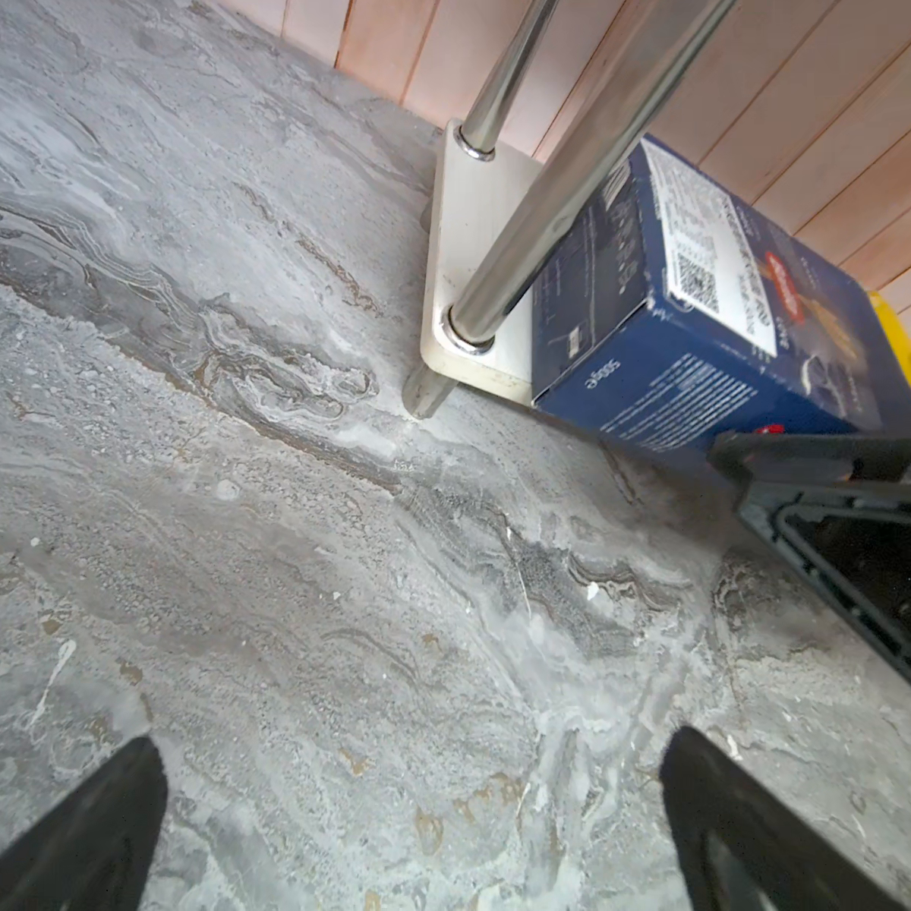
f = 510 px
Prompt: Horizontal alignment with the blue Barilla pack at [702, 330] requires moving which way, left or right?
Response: right

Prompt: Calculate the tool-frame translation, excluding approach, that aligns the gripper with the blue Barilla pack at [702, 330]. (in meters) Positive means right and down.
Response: [0.115, -0.041]

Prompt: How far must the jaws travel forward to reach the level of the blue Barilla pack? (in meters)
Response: 0.142

